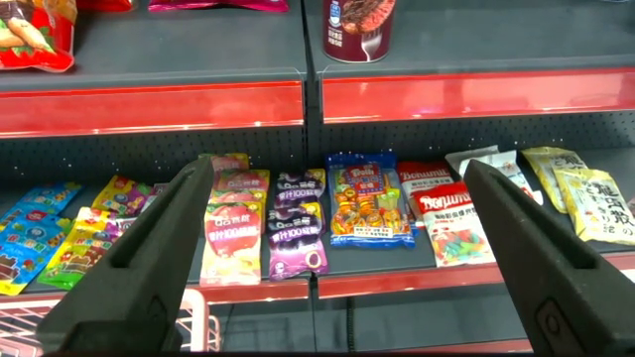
### Could you work out the distance between the spot at (428, 138) and the spot at (467, 82)? (Unit: centimetres) Roughly is fine.
49 cm

### camera to the spot at (428, 138) distance pls
(Unit: centimetres) Roughly is fine.
80 cm

### Give the depth of the spot at (367, 211) relative to the camera. (Unit: centimetres) Roughly is fine.
67 cm

